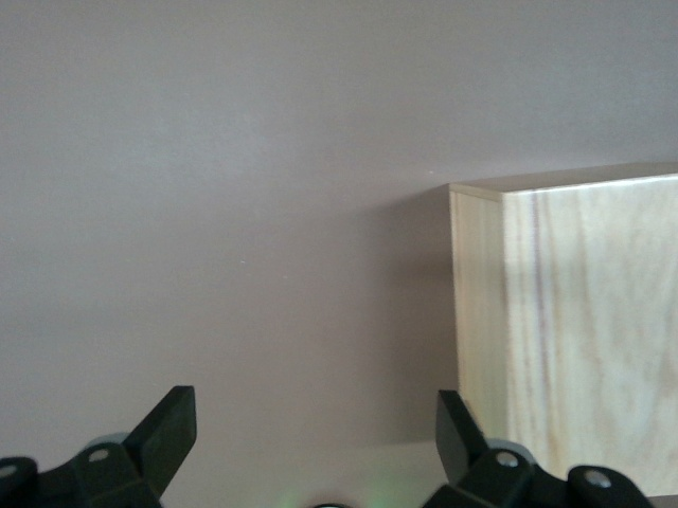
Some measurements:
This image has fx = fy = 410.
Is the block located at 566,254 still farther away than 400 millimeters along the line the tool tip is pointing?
No
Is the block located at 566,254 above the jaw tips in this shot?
Yes
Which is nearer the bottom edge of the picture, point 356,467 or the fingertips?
Point 356,467
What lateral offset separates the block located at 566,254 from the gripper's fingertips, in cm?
Right 22.0 centimeters
